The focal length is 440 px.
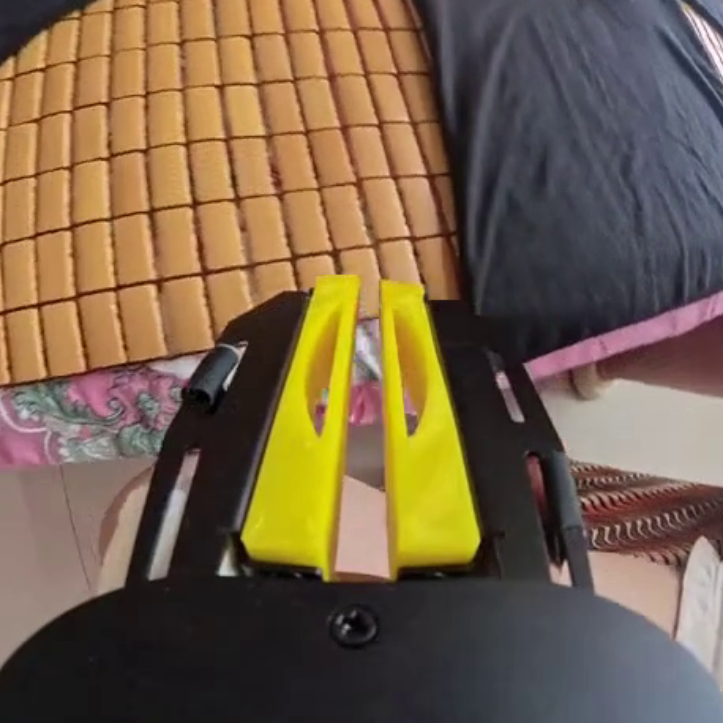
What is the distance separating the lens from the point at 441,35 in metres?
0.27

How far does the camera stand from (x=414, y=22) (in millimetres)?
269

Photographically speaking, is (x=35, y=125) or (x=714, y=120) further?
(x=714, y=120)

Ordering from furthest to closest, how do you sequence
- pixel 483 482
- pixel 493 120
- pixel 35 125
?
pixel 493 120 > pixel 35 125 > pixel 483 482

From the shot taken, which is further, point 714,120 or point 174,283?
point 714,120

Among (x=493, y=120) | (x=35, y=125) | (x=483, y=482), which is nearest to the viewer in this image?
(x=483, y=482)

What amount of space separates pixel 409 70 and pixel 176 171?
0.583ft

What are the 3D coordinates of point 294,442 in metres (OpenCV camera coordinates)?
(-0.012, 0.015, 0.080)

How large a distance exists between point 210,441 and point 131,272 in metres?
0.19

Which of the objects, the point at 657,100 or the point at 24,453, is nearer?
the point at 24,453

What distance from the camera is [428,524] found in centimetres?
6.9

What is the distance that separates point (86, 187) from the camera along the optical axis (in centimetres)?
22.0

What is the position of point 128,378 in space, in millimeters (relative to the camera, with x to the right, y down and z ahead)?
(-131, 13, 233)

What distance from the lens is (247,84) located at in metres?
0.24

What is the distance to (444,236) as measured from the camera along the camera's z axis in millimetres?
267

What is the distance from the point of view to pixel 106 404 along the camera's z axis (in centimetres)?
23.6

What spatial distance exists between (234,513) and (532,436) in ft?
0.18

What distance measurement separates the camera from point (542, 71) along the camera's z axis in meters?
0.29

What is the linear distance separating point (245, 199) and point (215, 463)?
20.4cm

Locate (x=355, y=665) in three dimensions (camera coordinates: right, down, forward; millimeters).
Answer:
(-1, 38, 49)

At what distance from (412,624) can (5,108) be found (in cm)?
34.7

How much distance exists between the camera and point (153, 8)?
22.6 cm

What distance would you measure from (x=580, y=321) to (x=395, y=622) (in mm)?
293
